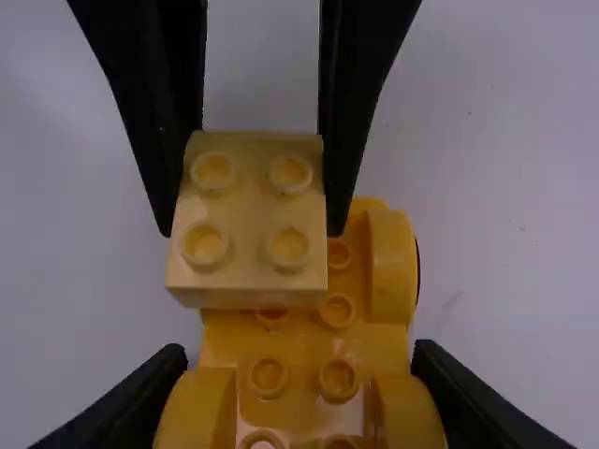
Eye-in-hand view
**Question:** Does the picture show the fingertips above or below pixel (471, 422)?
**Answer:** Above

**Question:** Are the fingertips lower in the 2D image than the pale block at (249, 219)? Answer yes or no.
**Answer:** Yes

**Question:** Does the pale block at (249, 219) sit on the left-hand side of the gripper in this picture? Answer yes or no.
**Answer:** Yes

